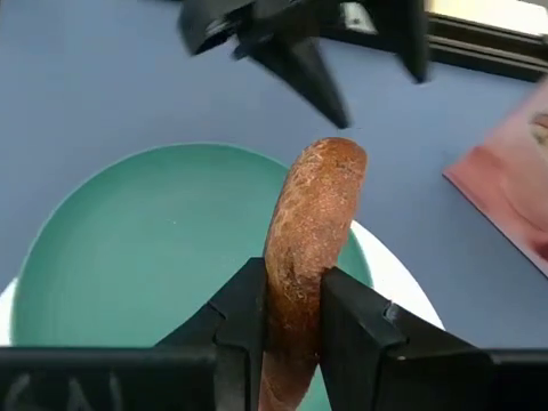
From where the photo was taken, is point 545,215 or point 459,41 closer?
point 545,215

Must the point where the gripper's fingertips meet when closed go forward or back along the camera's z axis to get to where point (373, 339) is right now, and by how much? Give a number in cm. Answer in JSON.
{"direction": "back", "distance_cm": 4.8}

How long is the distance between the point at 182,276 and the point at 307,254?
21.5 cm

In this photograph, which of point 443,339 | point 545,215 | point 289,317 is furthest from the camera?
point 545,215

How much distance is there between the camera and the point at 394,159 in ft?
1.31

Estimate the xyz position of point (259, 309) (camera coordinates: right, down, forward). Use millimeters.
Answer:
(-3, 21, 74)

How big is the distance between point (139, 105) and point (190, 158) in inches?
3.94

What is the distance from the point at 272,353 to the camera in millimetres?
95

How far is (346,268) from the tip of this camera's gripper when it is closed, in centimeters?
20.6

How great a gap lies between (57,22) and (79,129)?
0.483 feet

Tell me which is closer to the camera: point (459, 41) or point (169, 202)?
point (169, 202)

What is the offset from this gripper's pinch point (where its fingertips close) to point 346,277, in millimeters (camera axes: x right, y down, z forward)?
(15, -2, -20)

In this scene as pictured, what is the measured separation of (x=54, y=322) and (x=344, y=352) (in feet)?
0.79

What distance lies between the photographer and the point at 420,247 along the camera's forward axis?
14.19 inches

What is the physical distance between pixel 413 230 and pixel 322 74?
0.22 metres

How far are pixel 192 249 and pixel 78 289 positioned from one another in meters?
0.09

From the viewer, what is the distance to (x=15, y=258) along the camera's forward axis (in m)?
0.27

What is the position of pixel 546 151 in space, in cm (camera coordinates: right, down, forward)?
(22.5, -4.5, 32.0)

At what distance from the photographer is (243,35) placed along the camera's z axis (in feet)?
0.64

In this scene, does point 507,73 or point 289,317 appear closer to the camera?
point 289,317

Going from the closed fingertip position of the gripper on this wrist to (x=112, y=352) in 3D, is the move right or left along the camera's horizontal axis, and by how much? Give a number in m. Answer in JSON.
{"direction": "left", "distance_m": 0.017}

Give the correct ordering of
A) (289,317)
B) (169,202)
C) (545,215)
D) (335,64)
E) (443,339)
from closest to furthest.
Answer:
(443,339) < (289,317) < (169,202) < (545,215) < (335,64)

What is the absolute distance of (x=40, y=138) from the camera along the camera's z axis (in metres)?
0.32

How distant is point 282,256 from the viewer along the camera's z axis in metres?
0.09

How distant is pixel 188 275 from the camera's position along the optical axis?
0.29m

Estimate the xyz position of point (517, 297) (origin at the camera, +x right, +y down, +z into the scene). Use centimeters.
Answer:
(23.0, 8.7, 36.2)

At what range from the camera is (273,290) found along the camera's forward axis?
0.09 meters
